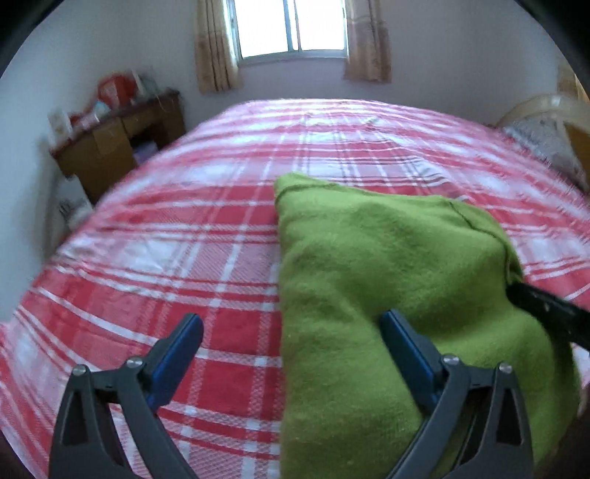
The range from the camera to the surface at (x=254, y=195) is 25.8 centimetres.
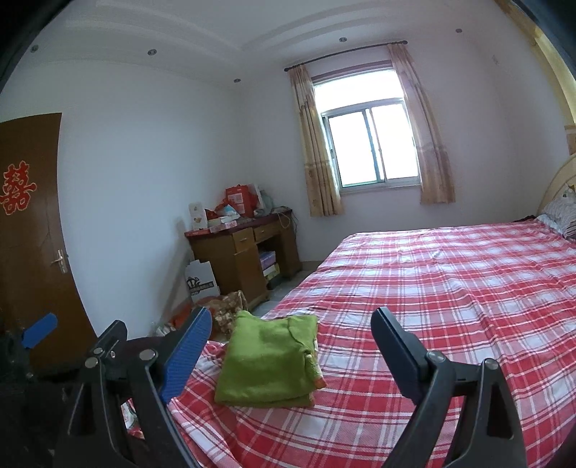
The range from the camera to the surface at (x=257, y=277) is 202.1 centimetres.
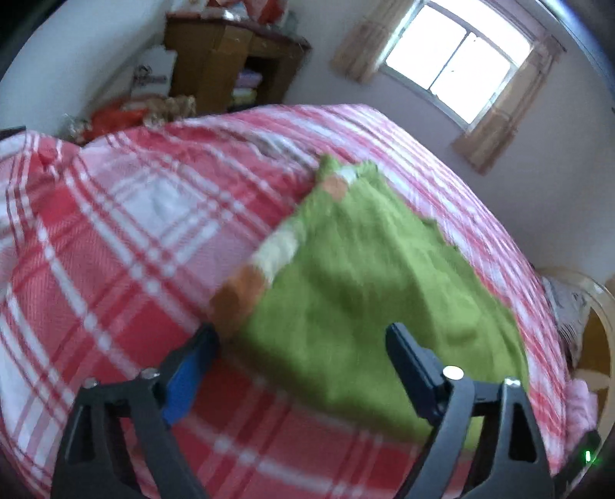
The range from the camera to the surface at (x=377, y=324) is 13.7 centimetres.
